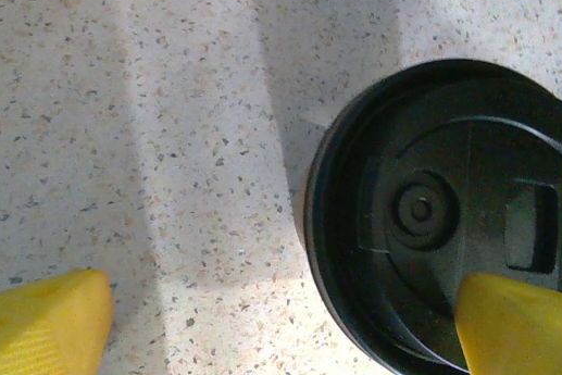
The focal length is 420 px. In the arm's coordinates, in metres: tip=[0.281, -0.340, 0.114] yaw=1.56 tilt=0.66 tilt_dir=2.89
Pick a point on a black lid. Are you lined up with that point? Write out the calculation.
Black lid: at (456, 170)
Where the gripper would land, going straight down: (241, 252)
Error right in the picture ≈ 0.041 m
Error up in the picture ≈ 0.027 m
Picture right, in the arm's axes = (cos(yaw), sin(yaw)) = (cos(1.56), sin(1.56)) = (0.011, 1.000)
Picture up, in the arm's axes = (-sin(yaw), cos(yaw)) = (-1.000, 0.011)
Move = error right × picture right + error up × picture up = 0.041 × (0.011, 1.000) + 0.027 × (-1.000, 0.011) = (-0.027, 0.041) m
Target = tip + move = (0.281, -0.340) + (-0.027, 0.041) = (0.254, -0.299) m
Length of the move = √((-0.027)² + 0.041²) = 0.049 m
Lined up (within 0.02 m)? 0.049 ≥ 0.02, so no
